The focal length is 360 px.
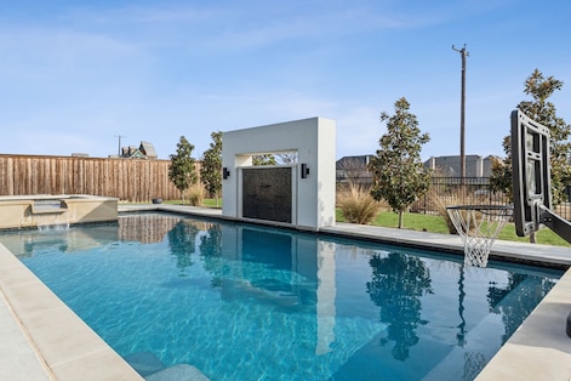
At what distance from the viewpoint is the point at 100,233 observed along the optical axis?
31.6 feet

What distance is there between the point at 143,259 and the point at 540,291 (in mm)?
6527

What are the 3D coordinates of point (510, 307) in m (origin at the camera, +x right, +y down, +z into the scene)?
(2.80, 1.46, 4.73)

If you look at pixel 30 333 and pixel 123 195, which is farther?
pixel 123 195

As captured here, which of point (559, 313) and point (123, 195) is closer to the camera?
point (559, 313)

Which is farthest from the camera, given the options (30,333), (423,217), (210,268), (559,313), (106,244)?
(423,217)

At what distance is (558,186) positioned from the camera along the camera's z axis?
8003 millimetres

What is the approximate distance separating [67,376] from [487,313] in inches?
178

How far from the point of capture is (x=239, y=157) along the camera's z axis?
1239cm

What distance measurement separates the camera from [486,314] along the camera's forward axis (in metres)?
4.51

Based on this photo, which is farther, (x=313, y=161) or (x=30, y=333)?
(x=313, y=161)

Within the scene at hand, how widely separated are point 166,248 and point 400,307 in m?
5.25

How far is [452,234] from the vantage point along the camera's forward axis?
904 centimetres

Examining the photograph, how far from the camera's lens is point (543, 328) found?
11.0 ft

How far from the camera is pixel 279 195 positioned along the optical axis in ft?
36.5

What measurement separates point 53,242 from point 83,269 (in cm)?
321

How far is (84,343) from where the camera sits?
102 inches

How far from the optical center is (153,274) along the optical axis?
228 inches

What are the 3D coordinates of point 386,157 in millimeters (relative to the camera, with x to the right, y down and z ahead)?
(2750, -928, 10090)

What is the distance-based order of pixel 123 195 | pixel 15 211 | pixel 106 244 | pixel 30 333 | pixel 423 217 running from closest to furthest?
pixel 30 333
pixel 106 244
pixel 15 211
pixel 423 217
pixel 123 195

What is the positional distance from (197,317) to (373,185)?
24.3 feet

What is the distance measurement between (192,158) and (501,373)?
15714 mm

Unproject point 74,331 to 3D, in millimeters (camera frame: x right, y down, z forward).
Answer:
(-1718, 1149, 2780)
